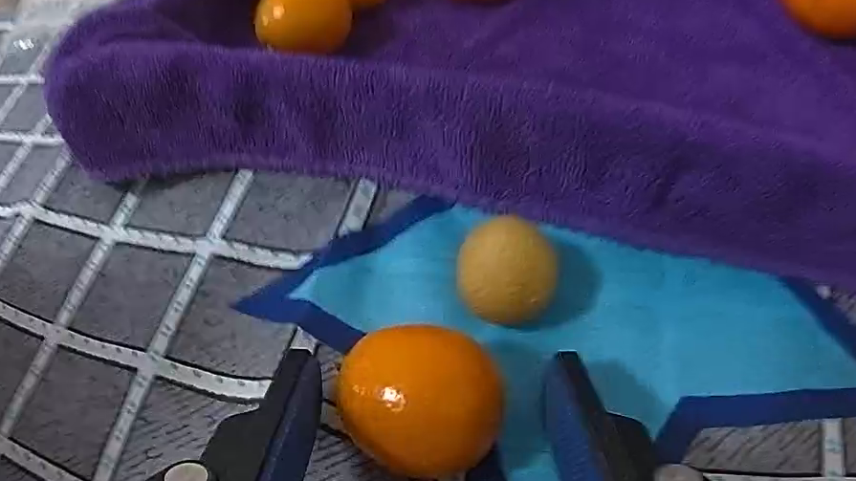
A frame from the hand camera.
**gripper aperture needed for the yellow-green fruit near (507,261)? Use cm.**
Maybe 2.2 centimeters.

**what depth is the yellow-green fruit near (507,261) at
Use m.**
0.125 meters or so.

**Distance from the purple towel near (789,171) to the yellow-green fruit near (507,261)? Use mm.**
Straight line: 67 millimeters.

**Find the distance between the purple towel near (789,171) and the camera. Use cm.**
Somewhere near 11.2 centimeters.

